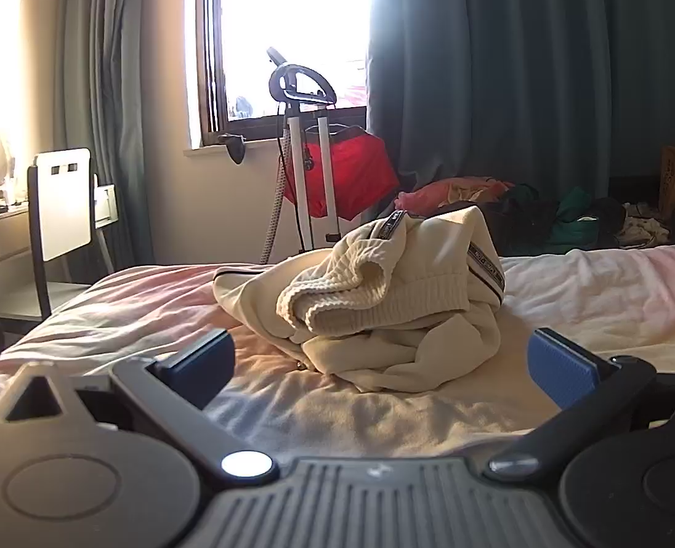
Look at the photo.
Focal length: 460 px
Operator: Which of the point at (606, 229) and the ribbed cuff at pixel (392, 305) is at the front, depth-wise?
Robot: the ribbed cuff at pixel (392, 305)
Operator: Depth reading at the point at (407, 47)? A rough figure will do. Don't use digits.
Robot: one hundred fifty-two centimetres
Operator: Which is closest to the camera between the point at (319, 431) and the point at (606, 77)?
Robot: the point at (319, 431)
Operator: how far away is the point at (630, 227) from the camera in this shot
A rough figure will do. Don't use digits.
Robot: one hundred twenty-three centimetres
Operator: So how far away from us is the point at (590, 209) in this picture? A rough figure will do. Don't use digits.
Robot: one hundred twenty-one centimetres
Operator: Tell me the distance from the viewpoint to the point at (358, 290). A rough figure will do. Don't use digits.
Robot: forty-seven centimetres
Operator: Next, the distance between the ribbed cuff at pixel (392, 305) and the point at (606, 229). A rough figure will do. Don't use digits.
Robot: ninety-eight centimetres
Operator: Distance of the point at (590, 209) relative to the point at (630, 227)? A rough figure will do. Don't use digits.
Robot: eighteen centimetres
